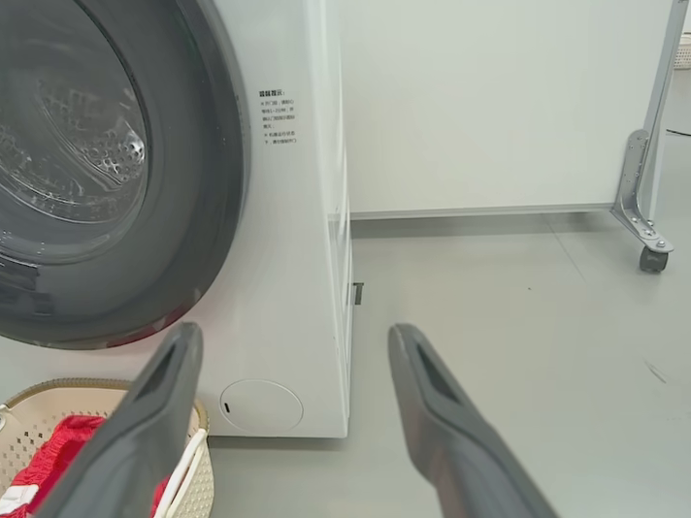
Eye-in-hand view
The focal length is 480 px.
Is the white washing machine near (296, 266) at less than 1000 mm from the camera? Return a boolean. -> true
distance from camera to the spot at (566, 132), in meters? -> ~1.002 m
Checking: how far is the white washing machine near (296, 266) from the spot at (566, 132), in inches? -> ~29.5 in
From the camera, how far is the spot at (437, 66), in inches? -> ~37.1 in
